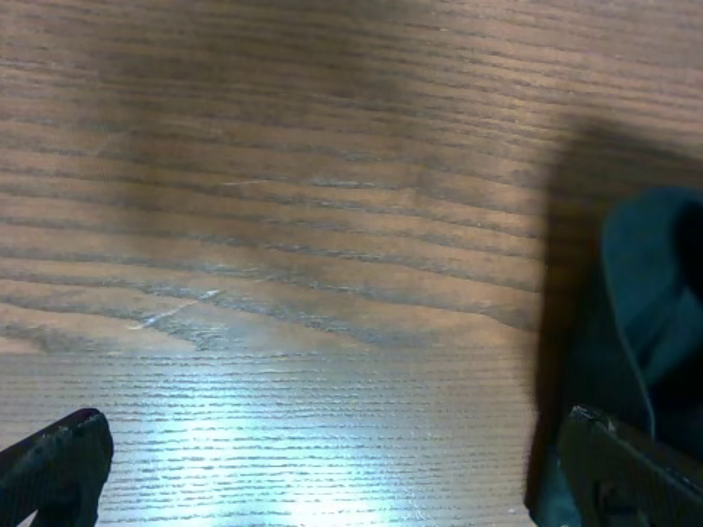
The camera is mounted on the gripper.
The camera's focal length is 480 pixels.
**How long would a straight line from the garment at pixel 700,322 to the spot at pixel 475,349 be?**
Around 111 millimetres, point to point.

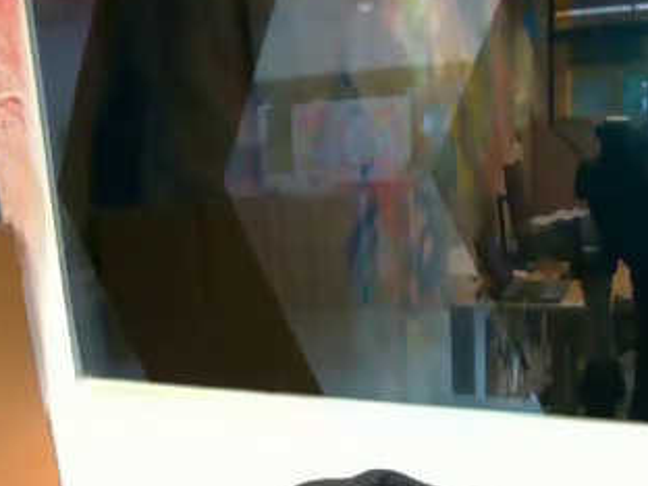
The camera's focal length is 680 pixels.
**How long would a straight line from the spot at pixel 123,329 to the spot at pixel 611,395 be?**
Around 462 millimetres, point to point.

